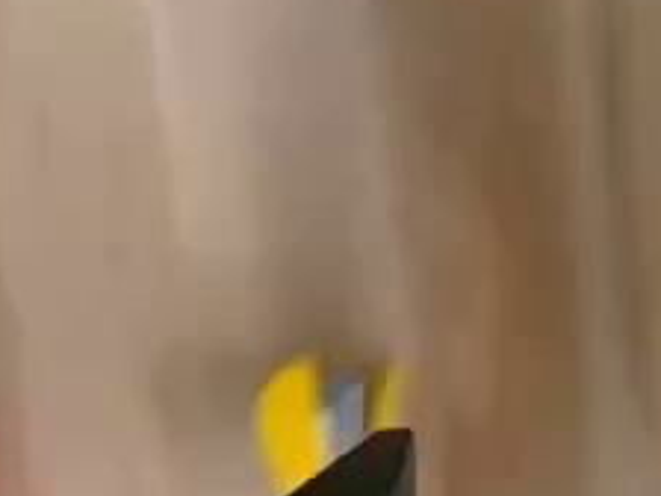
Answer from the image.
1. Say how far the surface at (69,19) is from the surface at (382,211). (Unit: inches)
Somewhere around 2.7 inches.
2. how far away is the surface at (597,414) from the camera in this shot
(Unit: inches)
About 7.6 inches.
3. the depth at the surface at (128,305)? (Unit: inches)
That's 7.8 inches.
